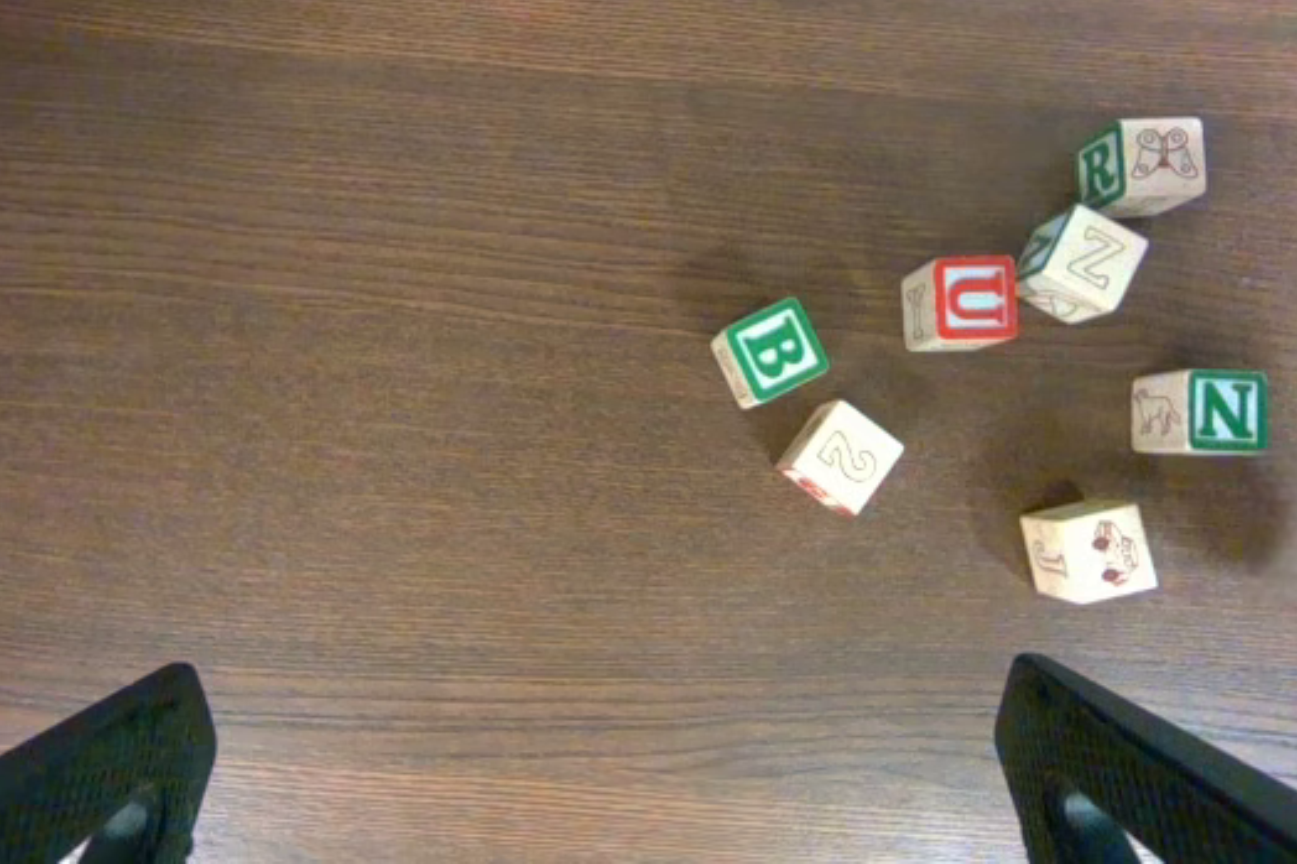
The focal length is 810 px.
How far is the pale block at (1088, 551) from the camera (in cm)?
28.6
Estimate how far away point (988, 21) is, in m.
0.333
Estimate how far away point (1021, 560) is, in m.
0.317
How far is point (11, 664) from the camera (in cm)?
30.7
